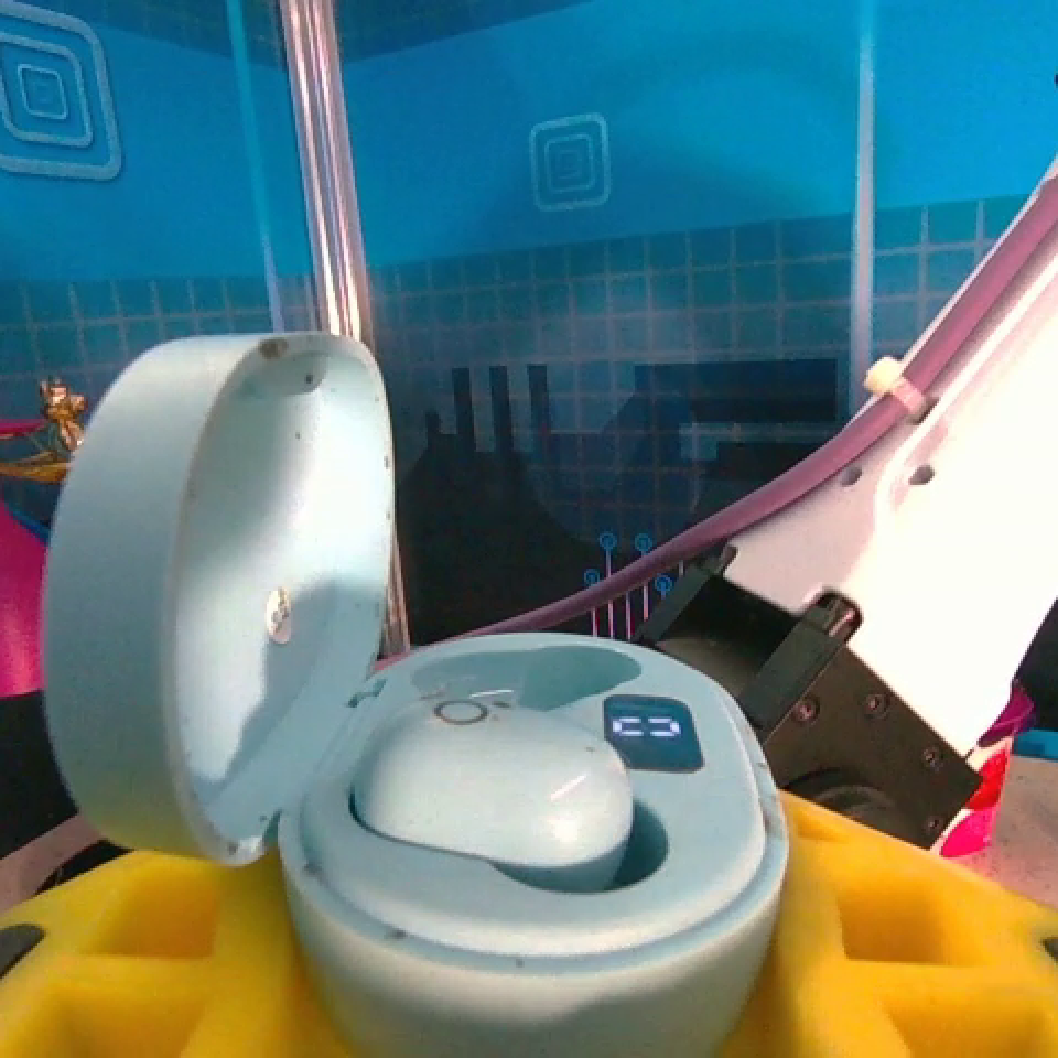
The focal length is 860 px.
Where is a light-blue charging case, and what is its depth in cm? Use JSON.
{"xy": [219, 699], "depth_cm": 7.2}
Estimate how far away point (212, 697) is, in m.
0.071
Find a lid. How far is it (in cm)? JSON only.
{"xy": [223, 538], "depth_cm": 7.6}
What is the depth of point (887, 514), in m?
0.190
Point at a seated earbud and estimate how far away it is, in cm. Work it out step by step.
Position in the image: (516, 787)
Edges: (368, 743), (630, 828)
Size in the image = √((630 − 368)² + (828 − 743)²) = 275 px
Actual size ≈ 2.1 cm
Distance from the camera = focal length × actual size ÷ size in the image = 860 × 2.1 ÷ 275 = 6.6 cm
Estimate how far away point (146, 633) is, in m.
0.049
